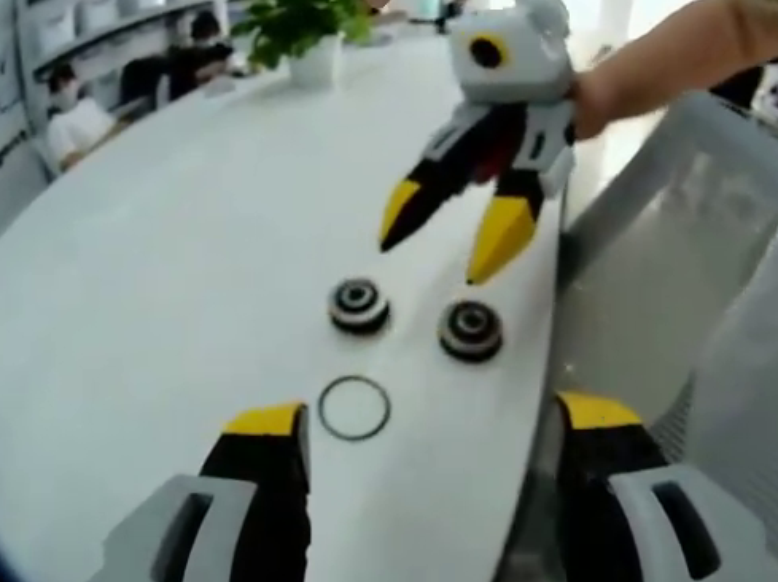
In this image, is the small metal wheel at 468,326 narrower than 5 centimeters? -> Yes.
